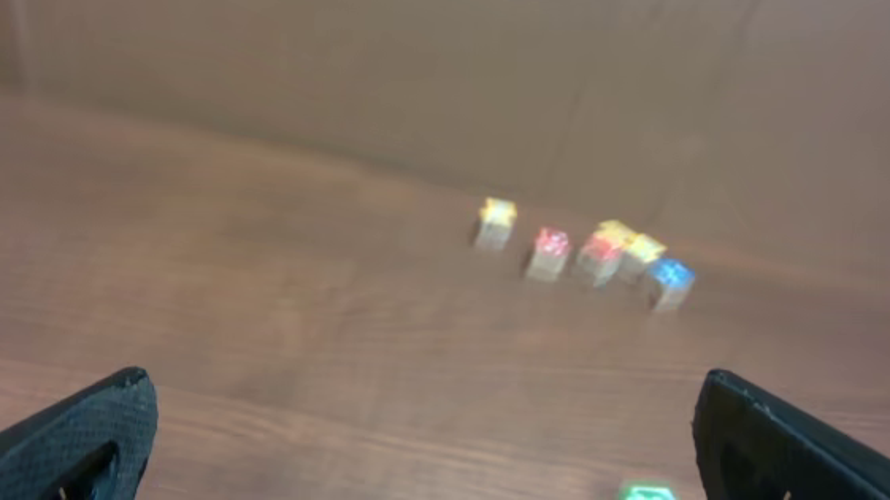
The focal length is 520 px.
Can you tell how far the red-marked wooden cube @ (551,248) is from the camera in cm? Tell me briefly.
47.9cm from the camera.

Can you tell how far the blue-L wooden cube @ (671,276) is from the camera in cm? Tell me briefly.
47.5cm from the camera.

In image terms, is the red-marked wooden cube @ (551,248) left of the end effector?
Nope

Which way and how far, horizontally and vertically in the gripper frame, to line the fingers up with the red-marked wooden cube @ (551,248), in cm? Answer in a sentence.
Go 12.3cm to the right and 16.6cm down.

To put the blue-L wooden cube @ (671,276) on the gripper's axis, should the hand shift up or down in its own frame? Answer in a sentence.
Go down.

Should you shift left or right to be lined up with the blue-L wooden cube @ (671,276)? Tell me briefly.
Right, that's it.

